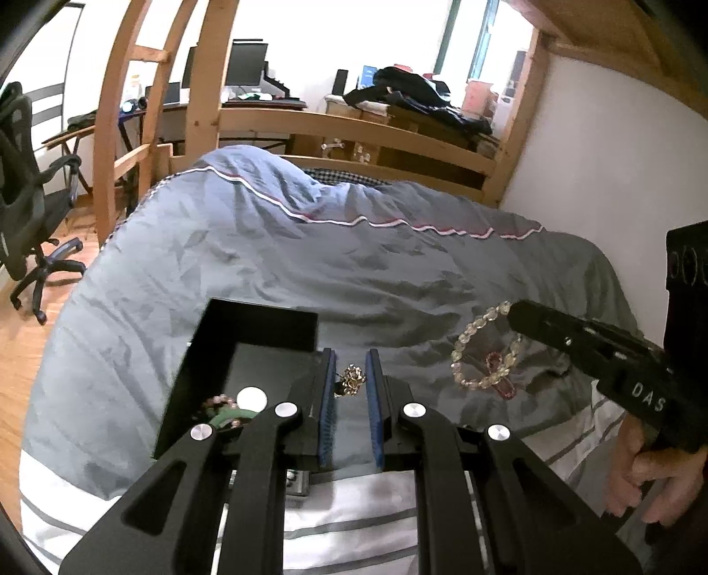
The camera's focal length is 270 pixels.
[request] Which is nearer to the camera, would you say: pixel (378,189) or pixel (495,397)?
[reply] Pixel (495,397), by the look of it.
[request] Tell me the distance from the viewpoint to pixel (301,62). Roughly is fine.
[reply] Close to 1.31 m.
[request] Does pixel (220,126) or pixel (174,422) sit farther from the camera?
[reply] That's pixel (220,126).
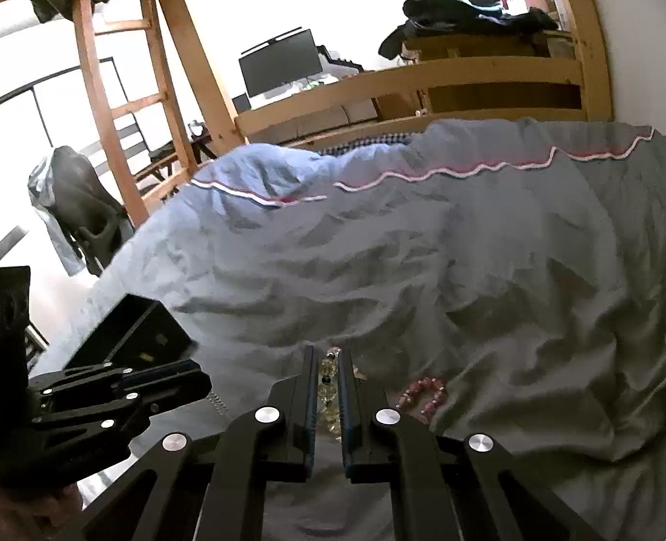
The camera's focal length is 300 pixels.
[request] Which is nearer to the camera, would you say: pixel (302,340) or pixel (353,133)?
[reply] Pixel (302,340), by the look of it.
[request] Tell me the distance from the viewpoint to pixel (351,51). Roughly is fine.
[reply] Close to 1.51 m.
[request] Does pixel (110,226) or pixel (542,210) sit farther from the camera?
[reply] That's pixel (110,226).
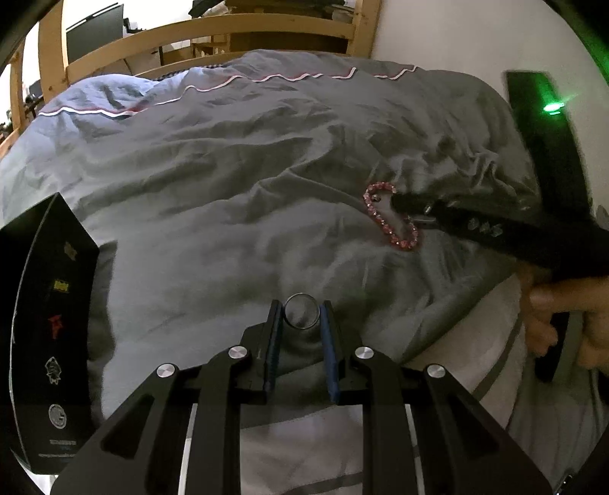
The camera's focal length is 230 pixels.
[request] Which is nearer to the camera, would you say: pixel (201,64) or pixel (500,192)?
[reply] Pixel (500,192), by the look of it.
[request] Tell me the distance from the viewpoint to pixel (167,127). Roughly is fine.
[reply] Close to 0.22 m.
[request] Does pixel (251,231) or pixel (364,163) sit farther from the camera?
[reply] That's pixel (364,163).
